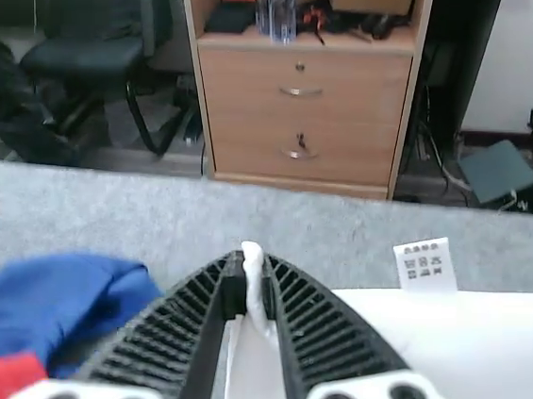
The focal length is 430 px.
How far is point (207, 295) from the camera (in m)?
0.109
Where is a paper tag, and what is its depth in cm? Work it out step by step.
Position in the image: (425, 259)
Opposite edges: (420, 241), (429, 291)
Span in pixels = √((429 − 420)² + (291 − 241)²) = 51 px
Physical span ≈ 1.7 cm
Distance from the camera = focal length × physical span ÷ span in pixels = 430 × 1.7 ÷ 51 = 14.3 cm
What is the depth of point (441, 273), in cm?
14.9
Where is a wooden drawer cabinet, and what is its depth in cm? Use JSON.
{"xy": [299, 107], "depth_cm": 114.5}
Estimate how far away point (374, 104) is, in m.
1.093
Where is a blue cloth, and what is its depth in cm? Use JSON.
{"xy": [58, 295], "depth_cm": 28.9}
